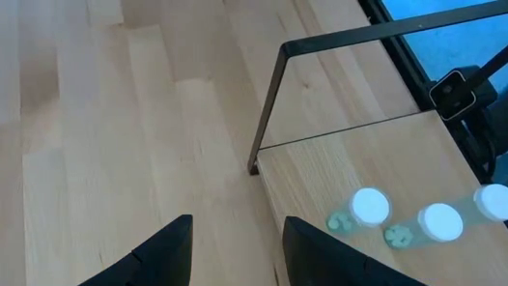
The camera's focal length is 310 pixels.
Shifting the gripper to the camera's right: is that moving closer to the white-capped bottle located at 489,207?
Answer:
Yes.
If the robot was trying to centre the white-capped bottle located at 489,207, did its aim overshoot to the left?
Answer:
Yes.
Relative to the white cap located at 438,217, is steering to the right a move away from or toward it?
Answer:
Toward.
